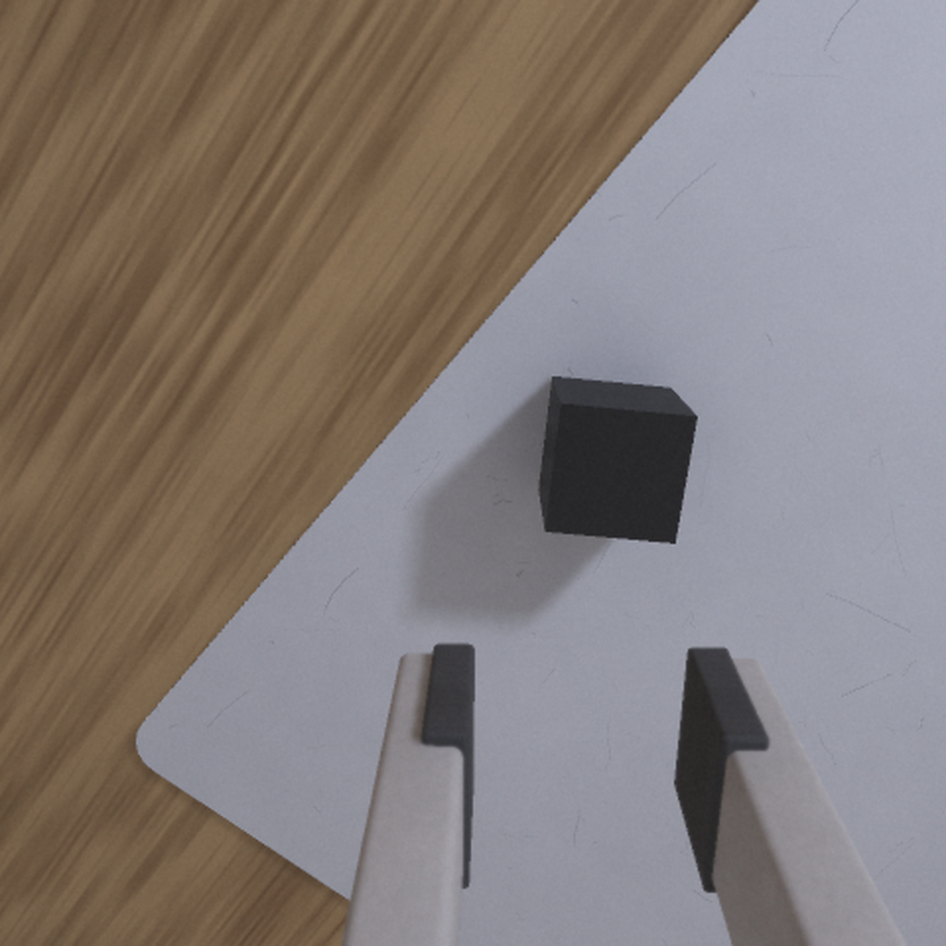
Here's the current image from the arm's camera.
Does the direction the gripper faces take it within 0.045 m of pixel (586, 174)? Return JSON. Answer: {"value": false}
Does the direction the gripper faces take it within 0.04 m of pixel (247, 663)? Return JSON. Answer: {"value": false}
Does the direction the gripper faces take it within 0.032 m of the cube located at (615, 460)? Return JSON. Answer: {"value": true}
Relative to where the hand is now, is pixel (935, 184) left or right? Return JSON. Answer: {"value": "right"}
How far forward until the jaws are level with the cube located at (615, 460), in meters? Round it. Return JSON. Answer: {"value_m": 0.08}
What's the forward offset of pixel (586, 174) from the fingertips along the tool axis, in meters? Round it. Return JSON. Answer: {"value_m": 0.12}
